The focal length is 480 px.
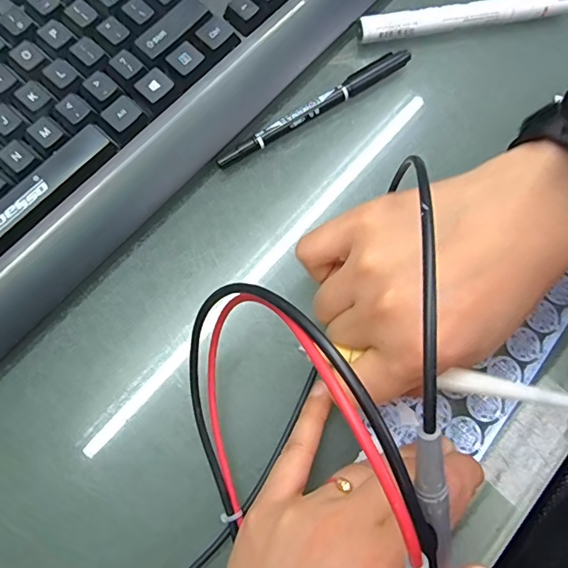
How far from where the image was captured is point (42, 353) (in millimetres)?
250

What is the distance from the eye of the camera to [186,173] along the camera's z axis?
276 mm

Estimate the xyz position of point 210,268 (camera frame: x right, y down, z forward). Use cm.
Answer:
(-4.1, -0.9, 26.6)

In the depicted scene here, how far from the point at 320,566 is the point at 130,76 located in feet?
0.825

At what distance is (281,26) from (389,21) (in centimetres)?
6.9

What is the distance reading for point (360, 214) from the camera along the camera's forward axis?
21.1 cm

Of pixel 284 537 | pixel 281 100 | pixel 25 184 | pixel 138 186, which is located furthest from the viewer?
pixel 281 100

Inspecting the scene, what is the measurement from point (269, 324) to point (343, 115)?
0.138 m

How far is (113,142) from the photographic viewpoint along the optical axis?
254 millimetres

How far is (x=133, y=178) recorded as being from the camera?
0.876 ft

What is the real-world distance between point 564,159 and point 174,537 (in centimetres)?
23.8

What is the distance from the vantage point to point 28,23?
0.844ft

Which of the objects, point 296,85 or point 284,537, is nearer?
point 284,537

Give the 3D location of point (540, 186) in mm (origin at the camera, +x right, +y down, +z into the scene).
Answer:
(103, -39, 191)

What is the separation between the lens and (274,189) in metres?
0.278

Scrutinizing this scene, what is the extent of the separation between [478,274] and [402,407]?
0.091m

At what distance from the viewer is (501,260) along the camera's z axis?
19.0 cm

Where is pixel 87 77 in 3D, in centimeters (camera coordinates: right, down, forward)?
(-10.6, -11.1, 25.7)

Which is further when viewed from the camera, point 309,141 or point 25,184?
point 309,141

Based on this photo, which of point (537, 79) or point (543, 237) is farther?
point (537, 79)

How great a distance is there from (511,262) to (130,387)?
187mm

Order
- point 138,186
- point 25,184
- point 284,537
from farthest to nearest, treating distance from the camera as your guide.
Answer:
point 138,186
point 25,184
point 284,537

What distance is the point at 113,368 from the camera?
0.813 ft
